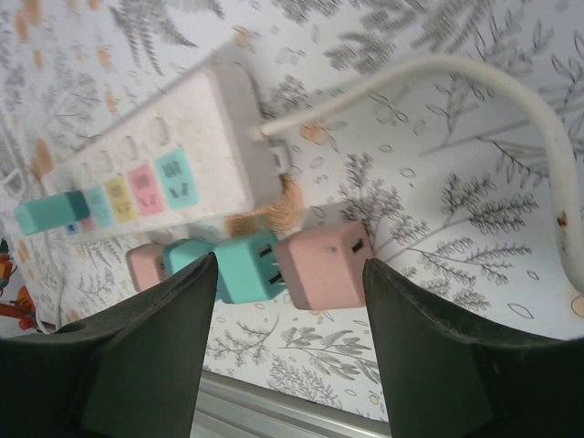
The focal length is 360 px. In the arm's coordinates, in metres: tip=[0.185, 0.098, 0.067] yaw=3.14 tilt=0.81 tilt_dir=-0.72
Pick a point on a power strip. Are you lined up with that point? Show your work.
Power strip: pixel (181, 161)
Going straight down, the gripper lands at: (331, 239)
Error right in the picture ≈ -0.102 m
Error up in the picture ≈ 0.025 m
Picture right, in the arm's axes = (cos(yaw), sin(yaw)) = (cos(3.14), sin(3.14)) = (-1.000, 0.002)
Picture up, in the arm's axes = (-sin(yaw), cos(yaw)) = (-0.002, -1.000)
Move = error right * picture right + error up * picture up = -0.102 * (-1.000, 0.002) + 0.025 * (-0.002, -1.000) = (0.102, -0.025) m
New position = tip + move = (0.185, 0.098) + (0.102, -0.025) = (0.287, 0.073) m
Length of the move = sqrt(0.102^2 + (-0.025)^2) = 0.105 m
Lined up (within 0.02 m)? 0.105 >= 0.02, so no
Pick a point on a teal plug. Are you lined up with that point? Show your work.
Teal plug: pixel (64, 209)
Going straight down, the gripper lands at: (331, 239)
Error right in the picture ≈ -0.251 m
Error up in the picture ≈ -0.032 m (measured parallel to the ground, though from here the point appears above the landing spot)
Picture right, in the arm's axes = (cos(yaw), sin(yaw)) = (cos(3.14), sin(3.14)) = (-1.000, 0.002)
Picture up, in the arm's axes = (-sin(yaw), cos(yaw)) = (-0.002, -1.000)
Move = error right * picture right + error up * picture up = -0.251 * (-1.000, 0.002) + (-0.032) * (-0.002, -1.000) = (0.251, 0.031) m
New position = tip + move = (0.185, 0.098) + (0.251, 0.031) = (0.436, 0.129) m
Length of the move = sqrt(0.251^2 + 0.031^2) = 0.253 m
Lined up (within 0.02 m)? 0.253 >= 0.02, so no
